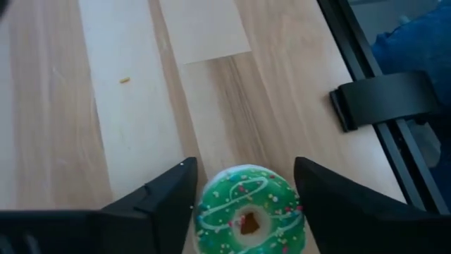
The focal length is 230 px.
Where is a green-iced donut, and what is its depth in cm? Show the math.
Position in the image: (248, 219)
Edges: (196, 209), (301, 209)
Size in pixels = 301 - 196 = 105 px
Physical size ≈ 4.4 cm
Distance from the camera = focal length × physical size / size in pixels = 230 × 4.4 / 105 = 9.6 cm
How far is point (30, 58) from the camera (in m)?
0.093
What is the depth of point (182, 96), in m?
0.098
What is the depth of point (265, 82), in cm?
10.5
